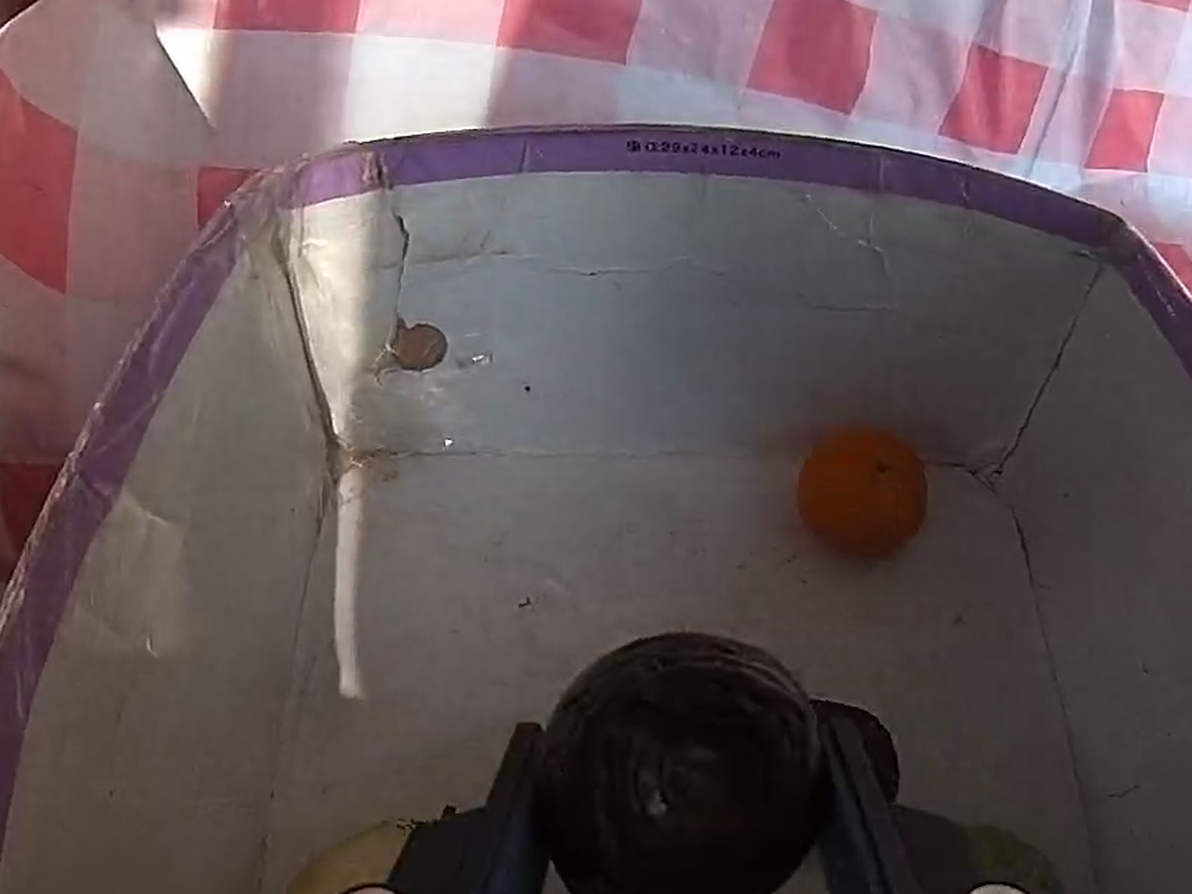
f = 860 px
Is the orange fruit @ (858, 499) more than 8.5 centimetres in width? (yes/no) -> no
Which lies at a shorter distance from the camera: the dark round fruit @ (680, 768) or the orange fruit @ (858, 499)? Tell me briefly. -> The dark round fruit, it seems.
